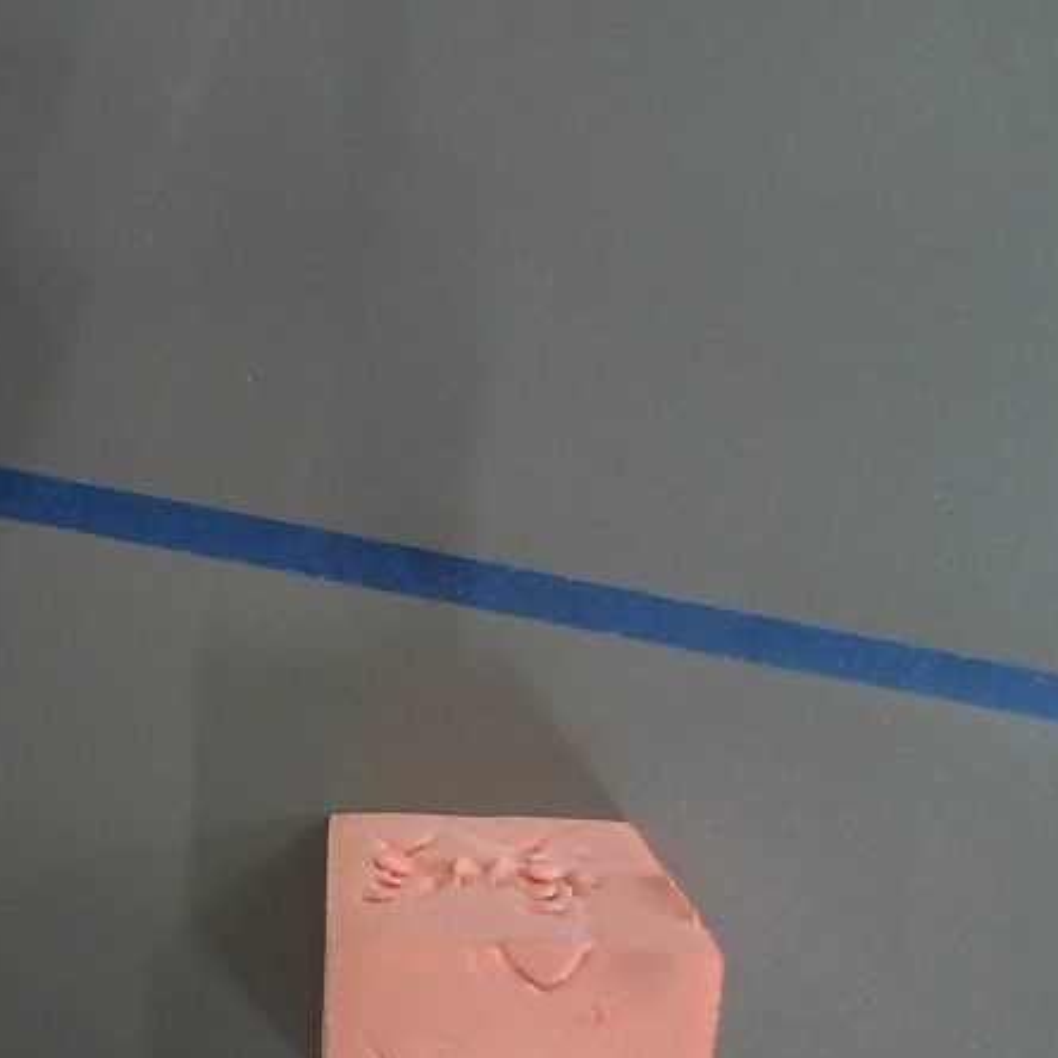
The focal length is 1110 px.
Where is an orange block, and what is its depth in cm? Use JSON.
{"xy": [525, 975], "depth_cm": 16.4}
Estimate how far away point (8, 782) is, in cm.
21.8
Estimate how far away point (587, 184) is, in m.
0.21
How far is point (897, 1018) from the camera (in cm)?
23.5
